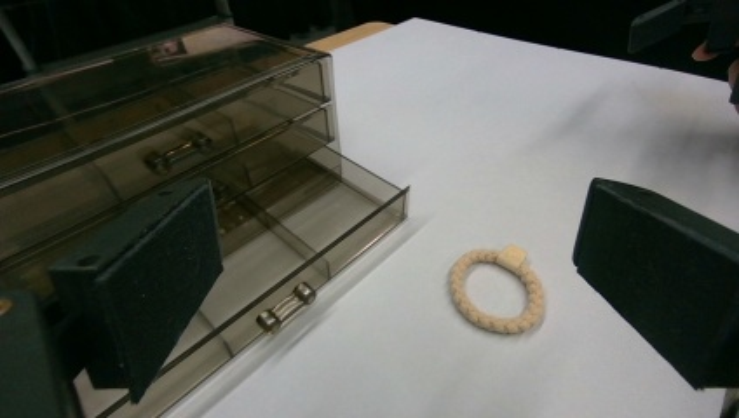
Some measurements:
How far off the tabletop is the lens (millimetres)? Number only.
196
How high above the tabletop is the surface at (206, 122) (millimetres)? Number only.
97
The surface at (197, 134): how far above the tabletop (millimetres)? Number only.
93
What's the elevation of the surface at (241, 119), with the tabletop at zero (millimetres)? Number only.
90
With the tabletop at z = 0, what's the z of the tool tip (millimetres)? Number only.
120
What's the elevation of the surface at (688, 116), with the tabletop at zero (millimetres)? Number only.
0
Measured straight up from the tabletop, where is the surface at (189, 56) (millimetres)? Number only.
101
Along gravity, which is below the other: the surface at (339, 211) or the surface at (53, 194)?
surface at (339, 211)
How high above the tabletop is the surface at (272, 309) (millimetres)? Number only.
20
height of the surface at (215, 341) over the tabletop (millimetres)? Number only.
25
